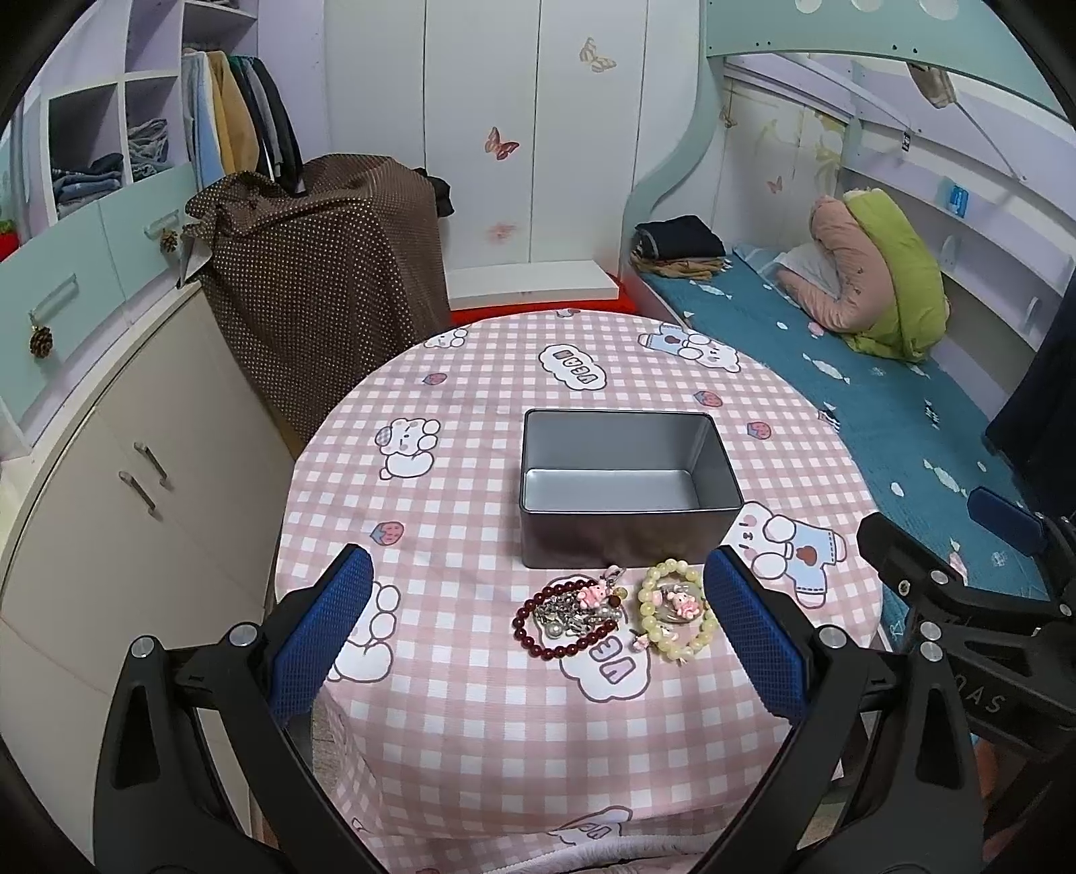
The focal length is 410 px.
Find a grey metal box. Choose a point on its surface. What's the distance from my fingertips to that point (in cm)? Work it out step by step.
Where the fingertips would meet: pixel (537, 540), depth ≈ 13.1 cm
Grey metal box: pixel (629, 489), depth ≈ 33.1 cm
Forward = object depth - fingertip depth = 33.1 - 13.1 = 20.0 cm
Right of the fingertips ≈ 7.5 cm
Down from the fingertips ≈ 1.2 cm
Distance = sqrt(forward^2 + right^2 + down^2) = sqrt(20.0^2 + 7.5^2 + 1.2^2) = 21.4 cm
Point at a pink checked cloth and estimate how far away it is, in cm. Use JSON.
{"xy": [487, 757], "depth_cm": 18.4}
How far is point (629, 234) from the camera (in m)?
1.489
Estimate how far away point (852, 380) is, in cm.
95.8
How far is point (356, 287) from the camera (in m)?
0.746
